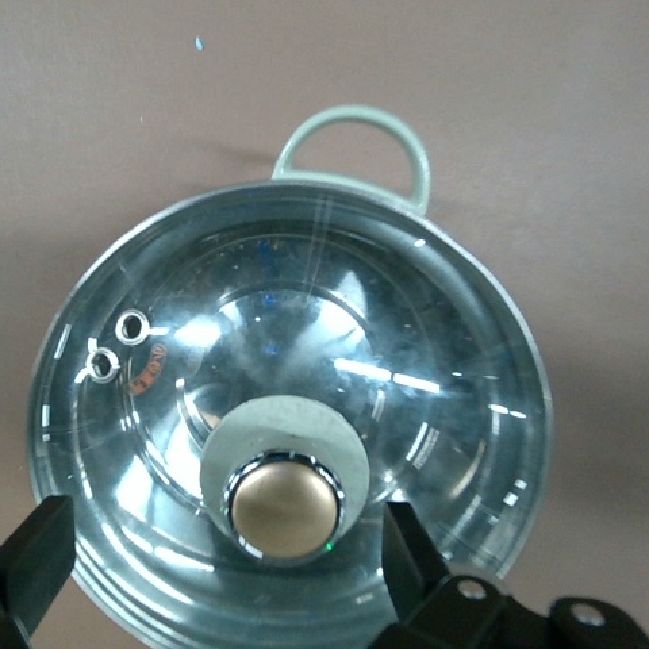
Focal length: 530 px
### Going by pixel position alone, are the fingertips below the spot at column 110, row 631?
No.

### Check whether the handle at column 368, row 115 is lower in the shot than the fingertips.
No.

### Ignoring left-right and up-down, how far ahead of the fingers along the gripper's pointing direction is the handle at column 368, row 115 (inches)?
7.5in from the fingertips.

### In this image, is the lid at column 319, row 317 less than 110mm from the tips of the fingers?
no

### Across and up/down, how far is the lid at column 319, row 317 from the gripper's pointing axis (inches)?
You'd move 1.7in right and 2.3in up.

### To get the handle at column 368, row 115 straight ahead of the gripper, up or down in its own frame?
Move the gripper up.

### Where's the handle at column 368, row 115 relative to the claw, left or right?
Right, that's it.

